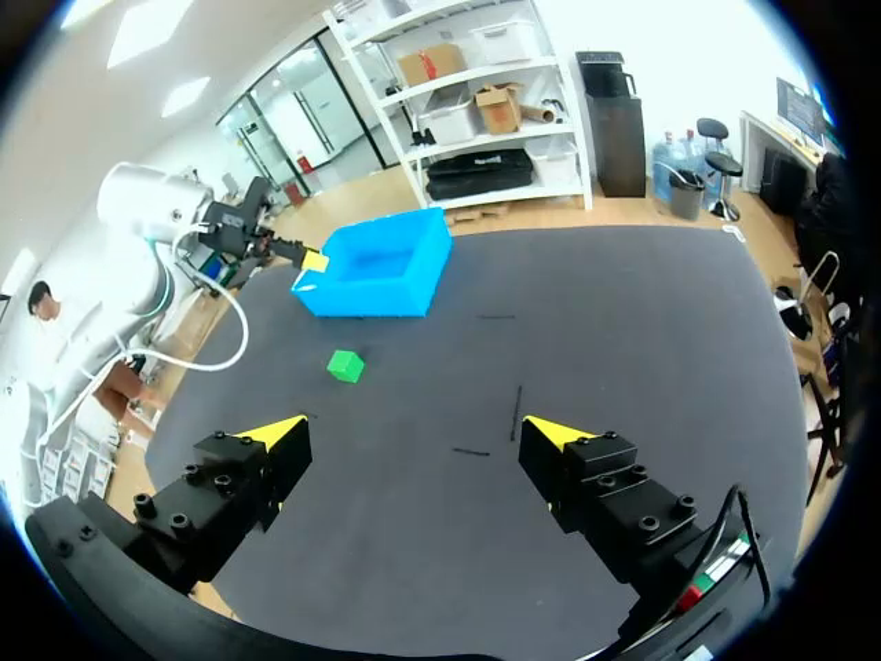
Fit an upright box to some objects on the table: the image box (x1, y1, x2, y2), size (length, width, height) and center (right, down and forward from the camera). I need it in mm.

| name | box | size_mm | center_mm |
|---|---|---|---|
| green cube | [326, 350, 365, 384] | [34, 32, 27] | [-119, 50, 356] |

